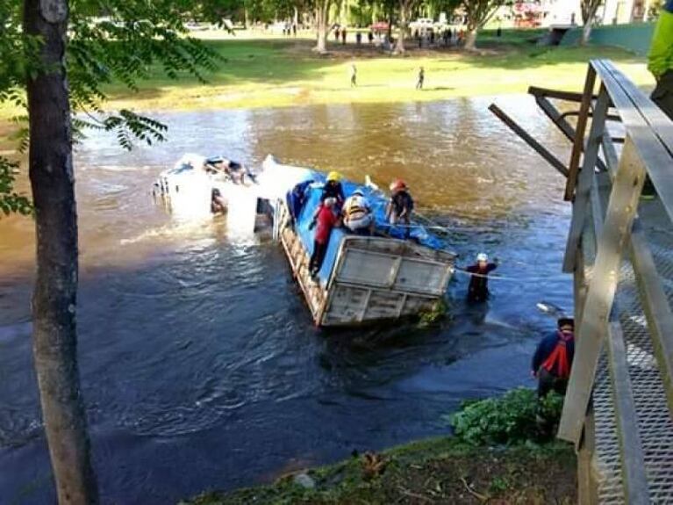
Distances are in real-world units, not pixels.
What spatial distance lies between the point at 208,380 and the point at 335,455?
3.44m

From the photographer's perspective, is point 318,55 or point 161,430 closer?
point 161,430

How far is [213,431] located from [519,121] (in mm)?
27654

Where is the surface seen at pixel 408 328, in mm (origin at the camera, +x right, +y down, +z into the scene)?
(1434, 1504, 13734)

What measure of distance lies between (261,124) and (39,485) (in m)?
27.6

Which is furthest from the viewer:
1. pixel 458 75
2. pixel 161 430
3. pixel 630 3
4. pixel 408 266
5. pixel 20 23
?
pixel 630 3

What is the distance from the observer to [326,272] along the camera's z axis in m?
13.0

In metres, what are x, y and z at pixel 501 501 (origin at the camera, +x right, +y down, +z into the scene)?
(1.35, 2.04, 5.64)

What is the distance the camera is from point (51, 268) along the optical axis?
195 inches

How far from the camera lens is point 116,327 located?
14.3m

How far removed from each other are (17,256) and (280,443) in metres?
11.9

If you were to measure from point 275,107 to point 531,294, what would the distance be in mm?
27007

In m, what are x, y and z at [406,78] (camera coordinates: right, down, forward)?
(4.94, -12.24, 48.53)

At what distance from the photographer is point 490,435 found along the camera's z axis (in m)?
8.12

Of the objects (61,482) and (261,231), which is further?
(261,231)

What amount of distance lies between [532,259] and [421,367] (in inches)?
263

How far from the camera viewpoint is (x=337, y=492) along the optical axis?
6.52 metres

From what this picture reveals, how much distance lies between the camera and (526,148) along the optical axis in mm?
29484

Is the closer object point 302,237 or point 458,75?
point 302,237

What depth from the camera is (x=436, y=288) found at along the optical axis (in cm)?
1349

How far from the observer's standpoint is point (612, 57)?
53.9m

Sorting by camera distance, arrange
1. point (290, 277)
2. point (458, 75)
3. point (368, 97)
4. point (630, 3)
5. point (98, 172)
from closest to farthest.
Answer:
1. point (290, 277)
2. point (98, 172)
3. point (368, 97)
4. point (458, 75)
5. point (630, 3)

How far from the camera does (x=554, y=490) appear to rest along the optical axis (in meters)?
5.61
